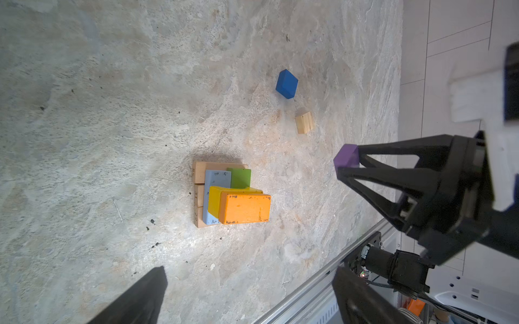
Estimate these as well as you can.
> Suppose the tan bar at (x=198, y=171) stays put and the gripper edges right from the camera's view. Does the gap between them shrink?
No
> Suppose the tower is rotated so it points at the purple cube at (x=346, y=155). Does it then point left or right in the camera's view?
Right
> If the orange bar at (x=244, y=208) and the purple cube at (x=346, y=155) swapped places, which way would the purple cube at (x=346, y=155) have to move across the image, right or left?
Left
